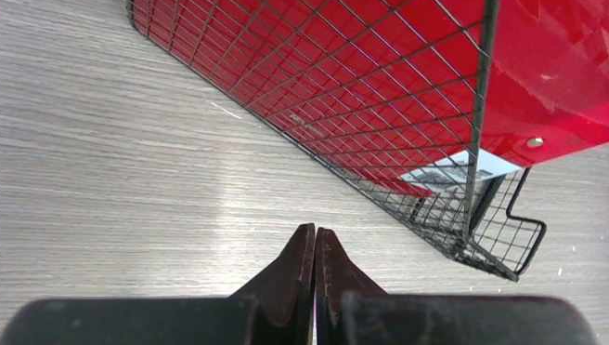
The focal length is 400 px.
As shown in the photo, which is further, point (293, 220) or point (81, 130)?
point (293, 220)

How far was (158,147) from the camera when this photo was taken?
259 millimetres

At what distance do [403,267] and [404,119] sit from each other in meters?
0.183

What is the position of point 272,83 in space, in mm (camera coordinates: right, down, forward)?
(-16, -46, 208)

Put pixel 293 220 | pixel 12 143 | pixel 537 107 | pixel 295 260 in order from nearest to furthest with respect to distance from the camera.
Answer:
pixel 295 260 < pixel 537 107 < pixel 12 143 < pixel 293 220

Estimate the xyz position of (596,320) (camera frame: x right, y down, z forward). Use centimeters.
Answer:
(30.8, 15.6, 40.2)

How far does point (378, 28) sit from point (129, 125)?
0.609 ft

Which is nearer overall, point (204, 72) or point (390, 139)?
point (390, 139)

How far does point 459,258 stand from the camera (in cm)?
33.9

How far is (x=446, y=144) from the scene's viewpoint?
0.573 ft

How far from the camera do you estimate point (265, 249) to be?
0.282 m

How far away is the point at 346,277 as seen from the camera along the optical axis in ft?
0.301

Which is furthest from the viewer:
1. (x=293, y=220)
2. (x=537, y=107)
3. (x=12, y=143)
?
(x=293, y=220)

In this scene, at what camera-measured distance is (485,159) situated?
23.5 cm

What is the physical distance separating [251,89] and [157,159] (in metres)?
0.078

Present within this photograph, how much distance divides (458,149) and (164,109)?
182 mm

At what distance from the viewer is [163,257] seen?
25.9 cm

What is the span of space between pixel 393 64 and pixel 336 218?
0.180 metres

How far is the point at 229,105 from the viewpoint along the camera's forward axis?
0.275 metres

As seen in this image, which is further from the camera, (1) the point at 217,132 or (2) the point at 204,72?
(1) the point at 217,132

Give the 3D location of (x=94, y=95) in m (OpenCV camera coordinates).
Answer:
(-0.126, -0.046, 0.247)

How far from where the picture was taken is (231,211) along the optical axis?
27.4cm

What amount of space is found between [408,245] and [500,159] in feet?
0.385
